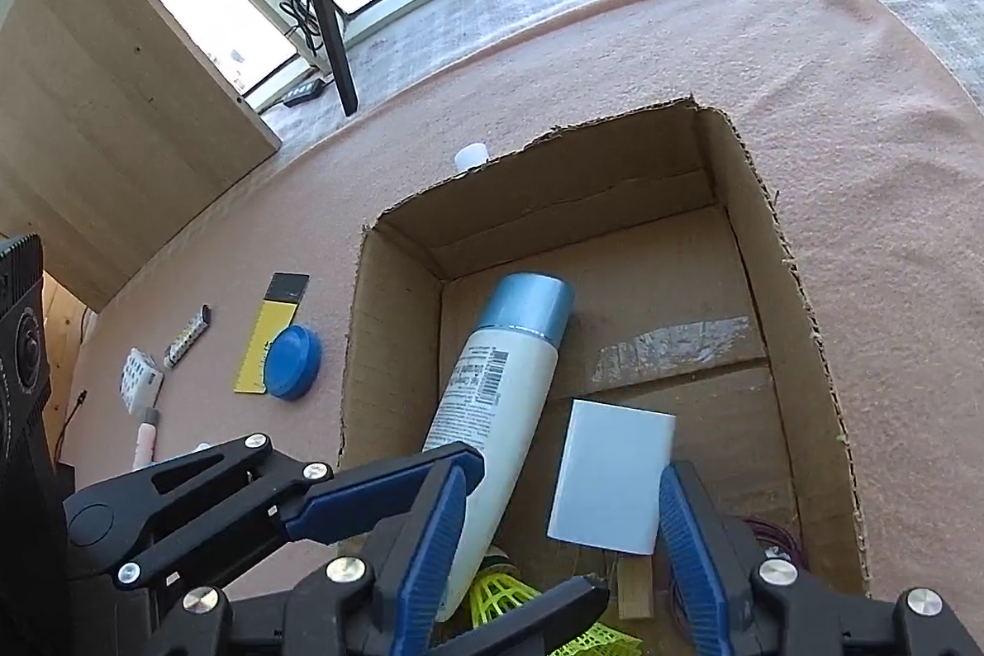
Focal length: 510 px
**Making a two-panel strip of the blue round lid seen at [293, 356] and the blue cap seen at [532, 304] arranged as they are in the photo, which panel goes on the right, the blue round lid or the blue cap seen at [532, 304]?
(A) the blue cap
(B) the blue round lid**
A

**Told to pick the object farther right in the photo, which should the robot choose: the blue cap seen at [532, 304] or the blue round lid?
(A) the blue round lid
(B) the blue cap**
B

**Is the horizontal gap from the cardboard box seen at [647, 207] to the left edge bigger than half the image width?
(A) no
(B) yes**
B

